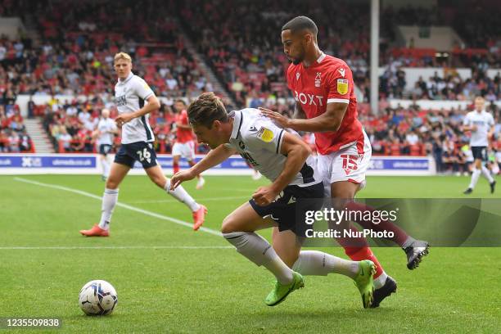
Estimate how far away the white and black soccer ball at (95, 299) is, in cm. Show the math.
Opposite edges: (78, 299), (118, 299)
Actual size ≈ 28.5 cm
Apparent size = 118 - 78 = 40 px
Focal length ≈ 820 px
Distance = focal length * actual size / apparent size = 820 * 28.5 / 40 = 584.2 cm
